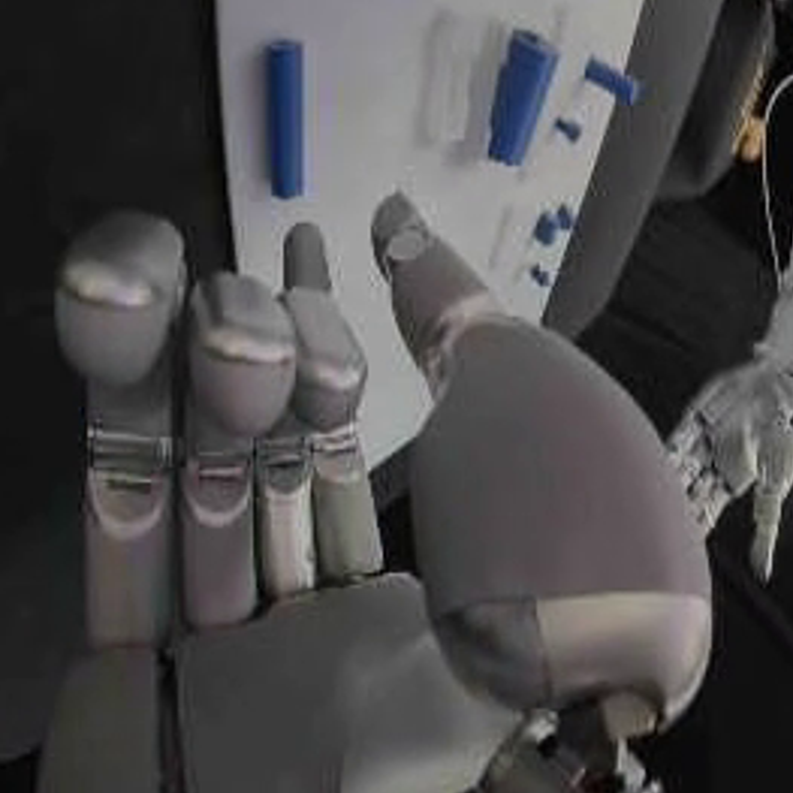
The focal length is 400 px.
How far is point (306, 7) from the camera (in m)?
0.14
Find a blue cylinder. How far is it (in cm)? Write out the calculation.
Position in the image: (526, 76)
Endpoints: (500, 161), (537, 37)
Span in pixels = sqrt((537 - 500)**2 + (161 - 37)**2) = 129 px
Actual span ~ 6.1 cm
Depth = focal length * actual span / span in pixels = 400 * 6.1 / 129 = 18.9 cm
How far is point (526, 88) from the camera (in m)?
0.20
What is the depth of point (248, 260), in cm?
18.4
